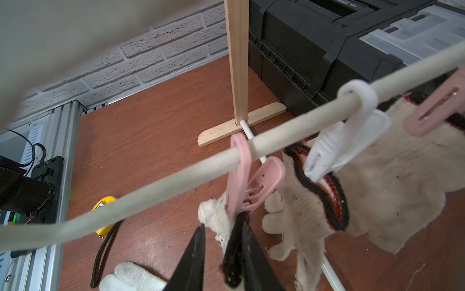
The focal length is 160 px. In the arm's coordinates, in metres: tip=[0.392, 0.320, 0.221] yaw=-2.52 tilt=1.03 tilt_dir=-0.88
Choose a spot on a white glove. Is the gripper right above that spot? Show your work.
White glove: at (131, 278)
Where the gripper would land: (225, 235)
Gap right in the image ≈ -0.171 m
Gap up in the image ≈ -0.040 m
Image right, in the arm's axes = (cos(yaw), sin(yaw)) = (cos(-2.52), sin(-2.52)) = (-0.813, -0.582)
Image up, in the arm's axes = (-sin(yaw), cos(yaw)) = (0.582, -0.813)
Move = gap right × image right + gap up × image up = -0.171 × (-0.813, -0.582) + (-0.040) × (0.582, -0.813) = (0.116, 0.132) m
Target = tip + move = (0.392, 0.320) + (0.116, 0.132) = (0.508, 0.452) m
Distance to move = √(0.116² + 0.132²) = 0.176 m
Lined up (within 0.02 m)? 0.176 ≥ 0.02, so no
